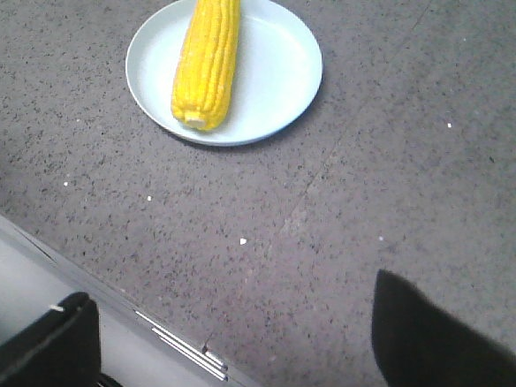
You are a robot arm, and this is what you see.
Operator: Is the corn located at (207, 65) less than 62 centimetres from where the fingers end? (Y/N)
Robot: Y
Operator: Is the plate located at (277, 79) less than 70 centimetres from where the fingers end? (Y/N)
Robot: Y
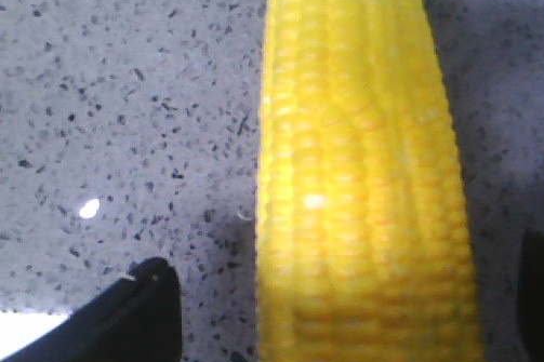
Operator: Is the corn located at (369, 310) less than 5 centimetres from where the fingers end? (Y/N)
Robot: Y
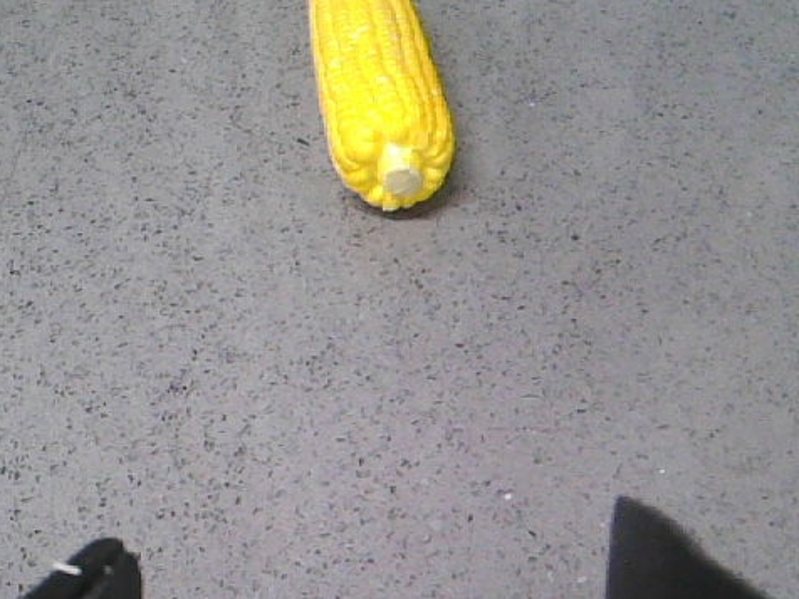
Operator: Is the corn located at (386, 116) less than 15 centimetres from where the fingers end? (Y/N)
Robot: N
